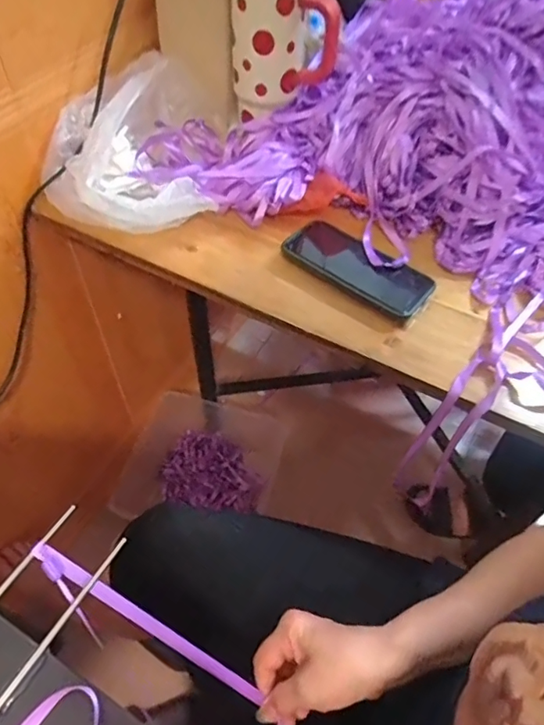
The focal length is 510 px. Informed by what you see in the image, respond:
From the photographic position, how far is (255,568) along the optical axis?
51.2 cm

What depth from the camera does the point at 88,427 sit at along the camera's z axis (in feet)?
3.326

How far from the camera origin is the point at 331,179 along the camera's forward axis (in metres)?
0.620

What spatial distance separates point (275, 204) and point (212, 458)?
77.1cm

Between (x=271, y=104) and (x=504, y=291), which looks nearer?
(x=504, y=291)

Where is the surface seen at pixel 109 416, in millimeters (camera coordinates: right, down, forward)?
(-335, 112, 1048)

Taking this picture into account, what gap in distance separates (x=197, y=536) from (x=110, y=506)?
607mm

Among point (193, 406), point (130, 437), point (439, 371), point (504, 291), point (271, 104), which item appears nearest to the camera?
point (439, 371)

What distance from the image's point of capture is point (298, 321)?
1.715 ft

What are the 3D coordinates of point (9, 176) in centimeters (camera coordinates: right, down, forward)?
(-30.5, -21.6, 58.9)

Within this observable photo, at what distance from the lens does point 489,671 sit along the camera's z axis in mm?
301

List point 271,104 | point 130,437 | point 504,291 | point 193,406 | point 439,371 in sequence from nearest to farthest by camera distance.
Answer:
point 439,371
point 504,291
point 271,104
point 130,437
point 193,406

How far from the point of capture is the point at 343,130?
2.009 feet

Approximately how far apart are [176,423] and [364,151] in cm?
78.1

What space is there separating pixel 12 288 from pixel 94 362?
32.4 centimetres

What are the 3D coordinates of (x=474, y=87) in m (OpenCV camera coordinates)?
(0.223, -0.303, 0.558)

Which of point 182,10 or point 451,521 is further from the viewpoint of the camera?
point 451,521

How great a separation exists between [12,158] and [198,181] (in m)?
0.212

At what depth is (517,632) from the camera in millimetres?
306

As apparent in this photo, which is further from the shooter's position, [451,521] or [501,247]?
[451,521]

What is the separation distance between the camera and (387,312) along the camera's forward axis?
1.718 ft

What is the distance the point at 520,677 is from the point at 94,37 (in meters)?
0.746

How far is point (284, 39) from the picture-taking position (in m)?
0.582
